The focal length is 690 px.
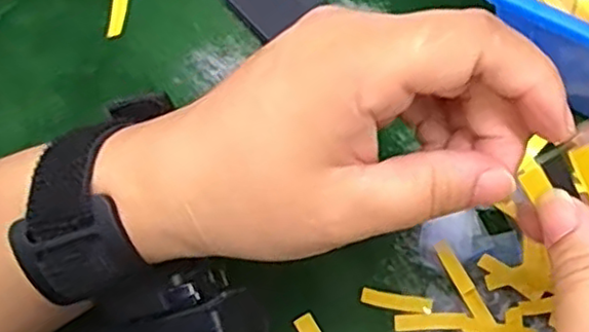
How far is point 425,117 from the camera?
22.4 centimetres

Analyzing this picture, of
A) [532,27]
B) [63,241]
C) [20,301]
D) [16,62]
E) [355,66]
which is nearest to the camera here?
[355,66]

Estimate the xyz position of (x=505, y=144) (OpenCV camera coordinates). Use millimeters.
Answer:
(62, -6, 199)

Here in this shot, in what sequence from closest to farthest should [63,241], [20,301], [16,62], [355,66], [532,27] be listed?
[355,66] < [63,241] < [20,301] < [532,27] < [16,62]

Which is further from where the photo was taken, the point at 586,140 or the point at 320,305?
the point at 320,305

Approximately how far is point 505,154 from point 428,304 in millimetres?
99

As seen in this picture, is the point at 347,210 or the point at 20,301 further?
the point at 20,301

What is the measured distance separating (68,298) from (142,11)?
0.200m

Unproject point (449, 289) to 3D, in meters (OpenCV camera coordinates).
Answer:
(0.065, 0.051, 0.282)

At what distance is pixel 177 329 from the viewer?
23.5cm

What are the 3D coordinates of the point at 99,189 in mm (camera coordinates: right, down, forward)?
(-57, 7, 212)

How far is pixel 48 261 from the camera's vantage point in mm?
215

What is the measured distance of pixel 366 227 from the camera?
7.50 inches

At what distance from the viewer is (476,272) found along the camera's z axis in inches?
11.11

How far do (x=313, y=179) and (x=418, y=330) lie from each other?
0.119 metres

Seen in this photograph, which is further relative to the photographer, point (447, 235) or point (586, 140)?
point (447, 235)

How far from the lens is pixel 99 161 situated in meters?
0.215

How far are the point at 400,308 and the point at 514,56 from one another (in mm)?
139

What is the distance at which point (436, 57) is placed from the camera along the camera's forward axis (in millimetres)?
172

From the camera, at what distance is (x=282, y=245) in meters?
0.196

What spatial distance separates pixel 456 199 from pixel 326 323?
109mm

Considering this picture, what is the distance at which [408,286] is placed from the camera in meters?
0.286

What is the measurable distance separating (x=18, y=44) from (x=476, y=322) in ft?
0.885
